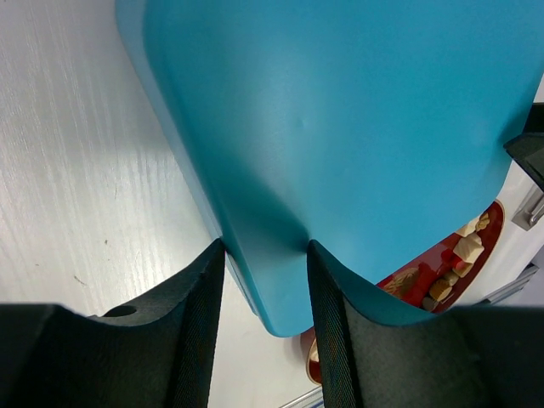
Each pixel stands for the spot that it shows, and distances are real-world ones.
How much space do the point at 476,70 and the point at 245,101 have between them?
115mm

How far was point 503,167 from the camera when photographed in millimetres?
210

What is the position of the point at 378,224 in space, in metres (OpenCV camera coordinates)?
(0.055, 0.010, 0.175)

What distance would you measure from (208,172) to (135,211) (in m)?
0.09

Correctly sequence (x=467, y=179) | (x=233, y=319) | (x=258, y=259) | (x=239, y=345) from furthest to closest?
(x=239, y=345) > (x=233, y=319) > (x=467, y=179) > (x=258, y=259)

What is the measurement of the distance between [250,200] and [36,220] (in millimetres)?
109

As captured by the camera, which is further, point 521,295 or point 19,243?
point 521,295

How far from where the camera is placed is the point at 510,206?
1.537 feet

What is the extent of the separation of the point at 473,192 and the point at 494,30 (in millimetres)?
101

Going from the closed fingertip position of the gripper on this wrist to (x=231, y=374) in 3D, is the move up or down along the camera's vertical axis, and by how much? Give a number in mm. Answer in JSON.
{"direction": "down", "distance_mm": 153}

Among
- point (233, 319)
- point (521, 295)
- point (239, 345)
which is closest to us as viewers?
point (233, 319)

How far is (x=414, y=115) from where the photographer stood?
0.14 metres

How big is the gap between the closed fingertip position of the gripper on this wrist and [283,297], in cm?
3.2

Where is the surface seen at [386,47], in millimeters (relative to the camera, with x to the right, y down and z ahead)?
(41, -57, 118)

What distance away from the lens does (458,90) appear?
0.494ft

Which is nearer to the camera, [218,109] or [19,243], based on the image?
[218,109]

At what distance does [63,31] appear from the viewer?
122mm

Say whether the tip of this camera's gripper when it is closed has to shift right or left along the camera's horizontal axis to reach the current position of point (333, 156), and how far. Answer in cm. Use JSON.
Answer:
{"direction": "right", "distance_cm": 2.7}

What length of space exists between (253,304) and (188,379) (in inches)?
3.40

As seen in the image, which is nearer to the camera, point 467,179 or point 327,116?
point 327,116

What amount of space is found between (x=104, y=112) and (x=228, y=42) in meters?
0.08

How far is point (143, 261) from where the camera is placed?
201 millimetres

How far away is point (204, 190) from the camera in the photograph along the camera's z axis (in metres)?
0.12

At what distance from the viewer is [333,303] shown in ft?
0.27

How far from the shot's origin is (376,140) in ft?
0.46

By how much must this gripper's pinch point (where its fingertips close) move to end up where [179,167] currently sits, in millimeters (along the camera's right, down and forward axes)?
(-43, -37, 18)

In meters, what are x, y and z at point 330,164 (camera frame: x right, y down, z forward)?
(0.023, -0.017, 0.134)
